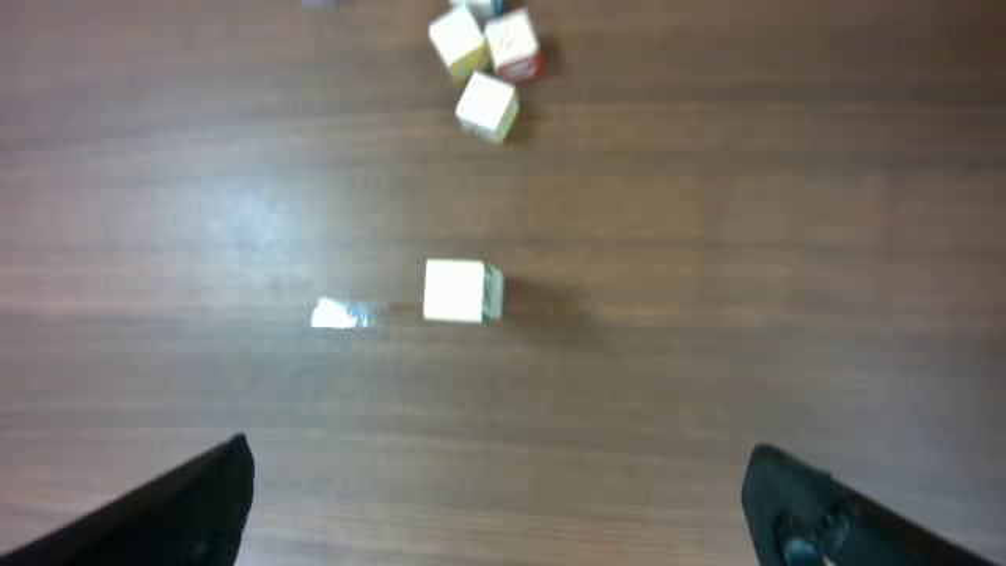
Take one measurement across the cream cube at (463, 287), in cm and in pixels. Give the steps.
Real span ≈ 3.1 cm
Edge pixels: (461, 321), (466, 261)
Span in the image = sqrt((466 - 461)^2 + (321 - 261)^2) = 60 px
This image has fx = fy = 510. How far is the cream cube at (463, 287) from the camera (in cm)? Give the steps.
Depth = focal length * real span / span in the image = 510 * 3.1 / 60 = 26.4 cm
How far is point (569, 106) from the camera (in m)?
0.359
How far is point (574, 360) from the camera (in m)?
0.339
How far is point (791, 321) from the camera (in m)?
0.323
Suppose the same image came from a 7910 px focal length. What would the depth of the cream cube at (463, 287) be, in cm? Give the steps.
Depth = focal length * real span / span in the image = 7910 * 3.1 / 60 = 408.7 cm
